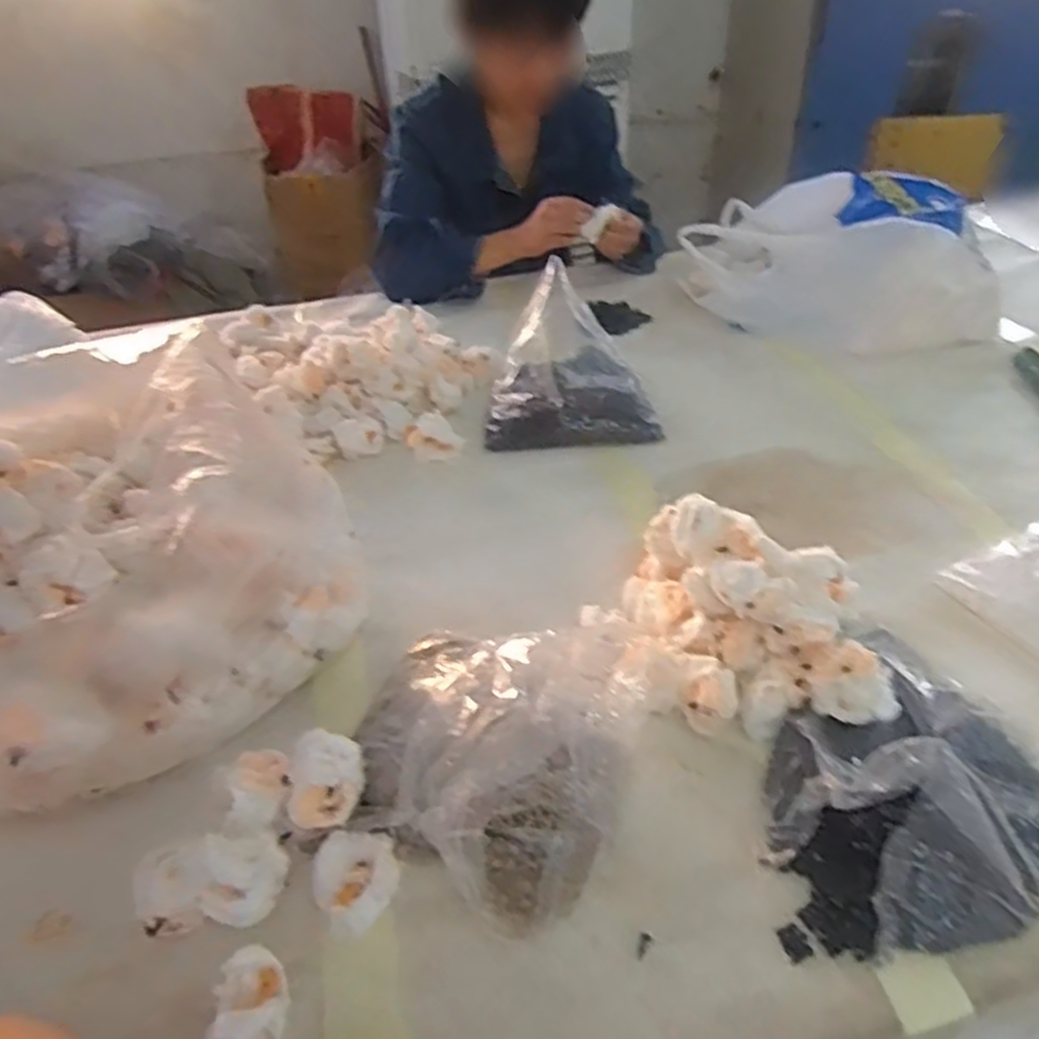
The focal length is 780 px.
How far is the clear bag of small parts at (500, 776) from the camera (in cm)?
54.3
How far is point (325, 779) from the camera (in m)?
0.491
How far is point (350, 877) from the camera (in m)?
0.462
